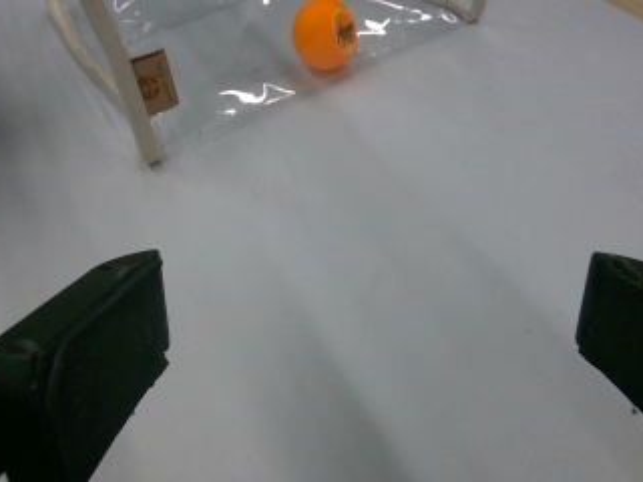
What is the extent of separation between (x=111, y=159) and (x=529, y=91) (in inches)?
9.95

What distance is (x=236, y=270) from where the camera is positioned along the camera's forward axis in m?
0.208

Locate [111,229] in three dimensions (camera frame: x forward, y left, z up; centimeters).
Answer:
(22.5, 10.7, 0.6)

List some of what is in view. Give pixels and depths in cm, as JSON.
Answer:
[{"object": "ball", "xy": [326, 35], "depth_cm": 25.5}]

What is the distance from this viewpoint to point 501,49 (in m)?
0.288

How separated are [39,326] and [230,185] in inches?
7.30

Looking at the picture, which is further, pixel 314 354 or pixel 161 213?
pixel 161 213

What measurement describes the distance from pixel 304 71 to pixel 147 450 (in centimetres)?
23.2

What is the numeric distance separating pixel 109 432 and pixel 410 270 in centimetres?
15.8

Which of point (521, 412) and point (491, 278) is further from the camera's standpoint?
point (491, 278)

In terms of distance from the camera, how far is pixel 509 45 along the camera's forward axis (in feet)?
0.953

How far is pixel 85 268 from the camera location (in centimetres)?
21.4

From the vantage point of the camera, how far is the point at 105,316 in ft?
0.202

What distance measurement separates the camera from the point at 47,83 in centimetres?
29.4

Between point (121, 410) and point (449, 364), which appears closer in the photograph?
point (121, 410)

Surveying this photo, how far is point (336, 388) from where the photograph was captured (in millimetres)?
176

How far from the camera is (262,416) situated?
0.564 feet

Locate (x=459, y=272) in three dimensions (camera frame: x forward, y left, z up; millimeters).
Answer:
(201, -64, -14)
